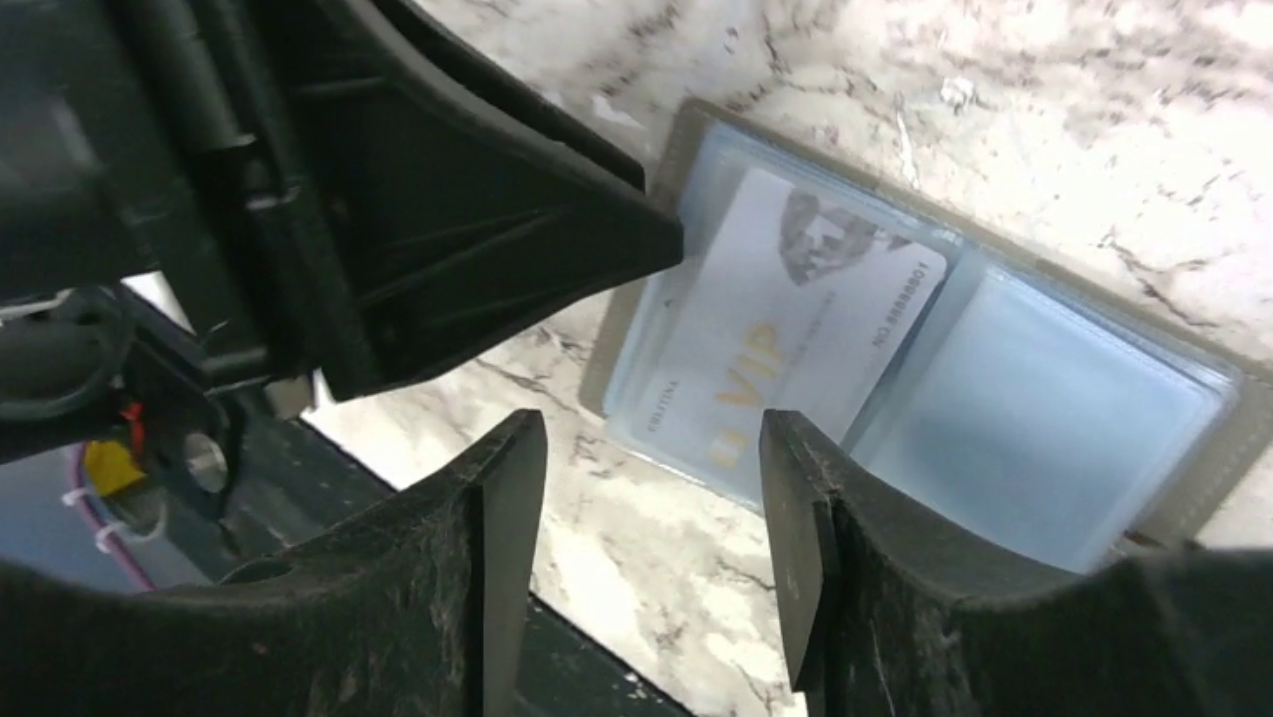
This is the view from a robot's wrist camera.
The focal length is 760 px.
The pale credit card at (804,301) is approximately 5.3 cm in width.
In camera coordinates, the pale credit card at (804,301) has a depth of 19.1 cm.
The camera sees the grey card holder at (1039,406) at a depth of 17.0 cm.
